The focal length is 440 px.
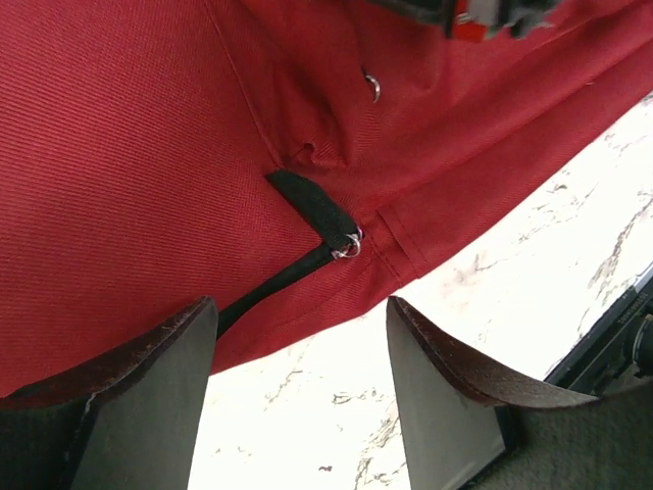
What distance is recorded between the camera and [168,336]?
105mm

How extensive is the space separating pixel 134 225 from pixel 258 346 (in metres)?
0.07

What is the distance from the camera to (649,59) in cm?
23.0

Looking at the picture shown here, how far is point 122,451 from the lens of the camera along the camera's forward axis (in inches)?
2.99

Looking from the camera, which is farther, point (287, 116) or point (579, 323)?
point (579, 323)

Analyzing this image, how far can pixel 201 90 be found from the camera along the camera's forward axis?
0.505 feet

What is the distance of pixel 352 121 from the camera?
0.17 meters

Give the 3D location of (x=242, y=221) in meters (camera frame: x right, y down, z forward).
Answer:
(-0.032, -0.009, 0.167)

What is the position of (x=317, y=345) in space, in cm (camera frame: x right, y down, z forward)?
(-0.5, 5.6, 24.6)

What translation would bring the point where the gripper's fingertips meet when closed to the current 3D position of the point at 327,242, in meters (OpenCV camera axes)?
(0.009, -0.022, 0.044)

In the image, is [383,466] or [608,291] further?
[608,291]

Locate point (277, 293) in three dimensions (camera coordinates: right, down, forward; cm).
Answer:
(-2.0, 2.0, 17.8)

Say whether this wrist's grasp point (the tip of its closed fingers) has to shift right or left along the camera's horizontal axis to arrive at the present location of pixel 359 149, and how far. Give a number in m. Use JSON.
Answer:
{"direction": "right", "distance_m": 0.022}

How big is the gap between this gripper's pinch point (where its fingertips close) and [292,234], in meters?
0.04

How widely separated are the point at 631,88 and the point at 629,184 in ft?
0.38

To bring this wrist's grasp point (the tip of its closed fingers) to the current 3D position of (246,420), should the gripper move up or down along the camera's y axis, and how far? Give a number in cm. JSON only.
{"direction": "down", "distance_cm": 7.4}

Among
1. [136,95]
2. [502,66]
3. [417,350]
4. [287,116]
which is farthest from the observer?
[502,66]

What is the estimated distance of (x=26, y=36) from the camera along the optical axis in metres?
0.12

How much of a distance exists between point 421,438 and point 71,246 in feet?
0.37

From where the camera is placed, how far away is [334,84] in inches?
6.30

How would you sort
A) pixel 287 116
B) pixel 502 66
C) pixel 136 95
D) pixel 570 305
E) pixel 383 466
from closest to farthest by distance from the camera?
pixel 136 95 < pixel 287 116 < pixel 502 66 < pixel 383 466 < pixel 570 305

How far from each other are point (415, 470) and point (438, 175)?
142 millimetres

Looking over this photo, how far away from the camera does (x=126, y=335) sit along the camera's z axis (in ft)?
0.47

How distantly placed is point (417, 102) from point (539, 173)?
0.305 ft

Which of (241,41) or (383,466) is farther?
(383,466)

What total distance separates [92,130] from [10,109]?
0.068ft

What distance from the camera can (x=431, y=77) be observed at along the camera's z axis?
0.17 metres
